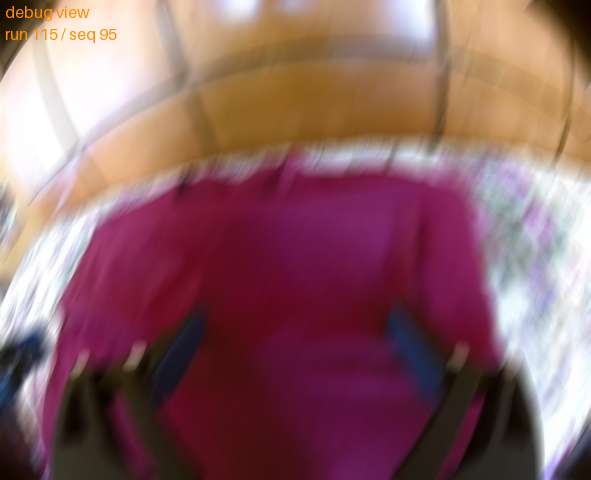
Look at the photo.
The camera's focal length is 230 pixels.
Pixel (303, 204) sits 14.9 cm from the camera.
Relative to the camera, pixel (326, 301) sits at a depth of 12.1 cm.
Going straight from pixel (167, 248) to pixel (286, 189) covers 10.8 cm.
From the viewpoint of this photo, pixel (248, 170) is 26.5 cm away.
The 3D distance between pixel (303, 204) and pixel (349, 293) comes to 6.5 cm.
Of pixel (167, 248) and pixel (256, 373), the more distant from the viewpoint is pixel (167, 248).
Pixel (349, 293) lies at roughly 12.3 cm from the camera.
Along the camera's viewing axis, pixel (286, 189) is 18.8 cm out.
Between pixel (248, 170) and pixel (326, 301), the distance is 20.4 cm.
